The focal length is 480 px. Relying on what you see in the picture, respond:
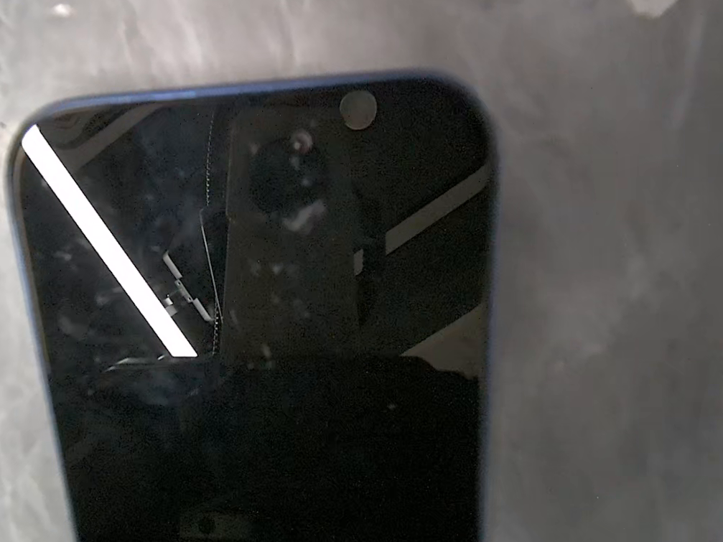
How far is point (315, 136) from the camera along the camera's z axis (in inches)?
3.07

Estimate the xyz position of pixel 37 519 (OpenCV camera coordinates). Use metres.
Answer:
(-0.062, 0.045, 0.079)

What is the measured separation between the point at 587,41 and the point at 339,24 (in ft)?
0.127

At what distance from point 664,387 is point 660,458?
0.013 m

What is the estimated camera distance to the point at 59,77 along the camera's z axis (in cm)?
7.1

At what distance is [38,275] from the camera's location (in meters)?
0.073

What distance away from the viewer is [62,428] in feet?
0.247

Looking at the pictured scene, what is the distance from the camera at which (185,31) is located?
0.243 ft

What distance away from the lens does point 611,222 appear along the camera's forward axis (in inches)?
3.56

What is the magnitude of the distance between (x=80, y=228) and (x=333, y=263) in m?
0.042

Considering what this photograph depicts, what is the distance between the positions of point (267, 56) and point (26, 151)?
41mm

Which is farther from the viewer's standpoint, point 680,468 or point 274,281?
point 680,468

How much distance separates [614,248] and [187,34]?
0.254 feet

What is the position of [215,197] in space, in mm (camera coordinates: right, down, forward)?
(-24, -11, 75)

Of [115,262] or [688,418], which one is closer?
[115,262]

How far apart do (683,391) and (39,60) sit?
0.122 m

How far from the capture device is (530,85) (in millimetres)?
85

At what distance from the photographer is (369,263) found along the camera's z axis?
81 mm

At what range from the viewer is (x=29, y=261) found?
0.073 meters

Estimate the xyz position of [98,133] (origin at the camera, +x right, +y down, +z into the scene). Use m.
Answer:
(-0.042, -0.021, 0.072)

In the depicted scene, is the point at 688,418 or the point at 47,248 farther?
the point at 688,418
